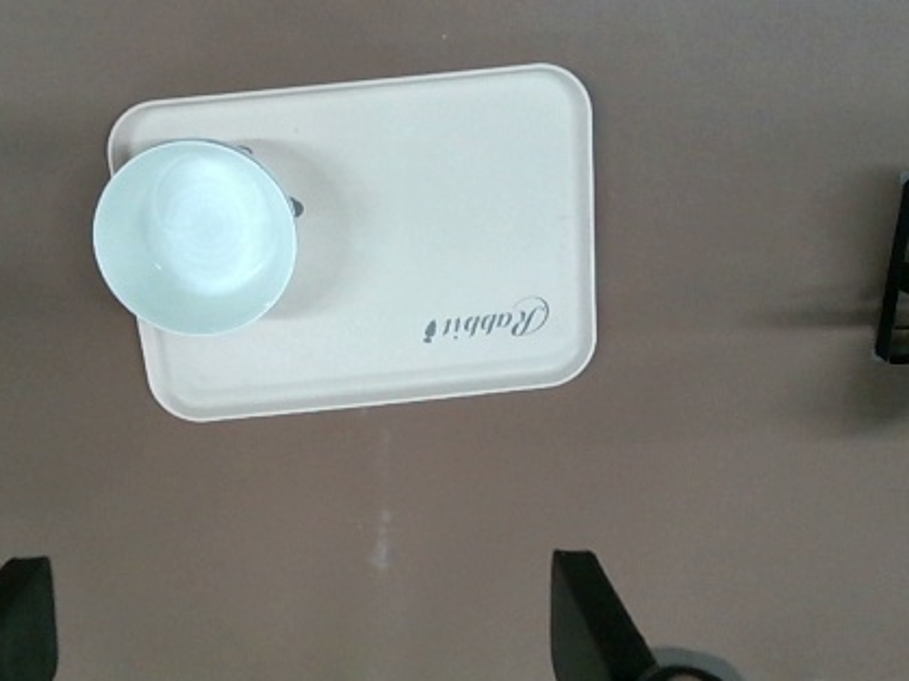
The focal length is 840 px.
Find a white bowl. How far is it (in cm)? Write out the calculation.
Pixel: (196, 220)
Edges: (94, 237), (296, 237)
Size in the image = 296 - 94 = 202 px
Actual size ≈ 12.0 cm
Distance from the camera = focal length · actual size / size in the image = 840 · 12.0 / 202 = 49.9 cm
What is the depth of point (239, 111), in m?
0.532
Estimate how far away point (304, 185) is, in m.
0.546
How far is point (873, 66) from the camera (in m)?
0.538
